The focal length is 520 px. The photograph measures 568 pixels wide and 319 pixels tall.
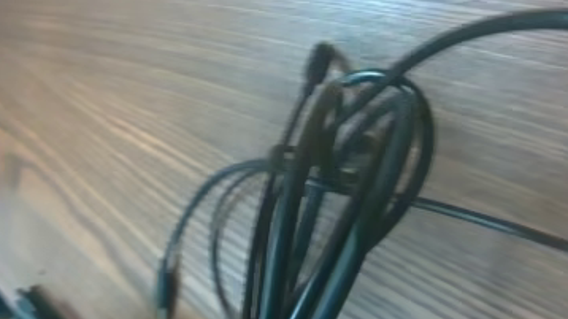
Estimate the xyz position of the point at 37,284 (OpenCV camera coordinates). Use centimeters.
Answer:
(-26.6, 13.5, 52.9)

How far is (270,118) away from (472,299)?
148mm

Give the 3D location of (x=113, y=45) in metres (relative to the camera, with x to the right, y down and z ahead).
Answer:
(-0.140, -0.093, 0.422)

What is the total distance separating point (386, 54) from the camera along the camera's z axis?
0.846 feet

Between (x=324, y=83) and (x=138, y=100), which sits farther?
(x=138, y=100)

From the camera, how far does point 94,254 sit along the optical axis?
0.447m

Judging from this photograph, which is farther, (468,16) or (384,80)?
(384,80)

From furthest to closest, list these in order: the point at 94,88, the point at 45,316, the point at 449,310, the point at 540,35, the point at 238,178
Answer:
the point at 45,316 → the point at 94,88 → the point at 238,178 → the point at 449,310 → the point at 540,35

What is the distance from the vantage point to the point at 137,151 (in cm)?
40.0

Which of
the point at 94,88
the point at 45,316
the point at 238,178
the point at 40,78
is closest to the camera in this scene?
the point at 238,178

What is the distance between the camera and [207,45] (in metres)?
0.345

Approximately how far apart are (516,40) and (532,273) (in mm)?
95

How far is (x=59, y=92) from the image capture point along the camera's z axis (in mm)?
486

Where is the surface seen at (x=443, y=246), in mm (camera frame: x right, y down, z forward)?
(72, 40, 237)

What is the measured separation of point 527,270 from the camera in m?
0.214

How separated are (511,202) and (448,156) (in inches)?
1.32

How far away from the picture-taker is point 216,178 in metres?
0.338

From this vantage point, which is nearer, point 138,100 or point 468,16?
point 468,16

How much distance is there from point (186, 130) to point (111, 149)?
100 millimetres

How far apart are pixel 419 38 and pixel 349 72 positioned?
1.55 inches

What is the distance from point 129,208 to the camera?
0.408 meters

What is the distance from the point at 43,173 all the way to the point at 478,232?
0.438m

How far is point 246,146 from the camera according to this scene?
32.0 centimetres
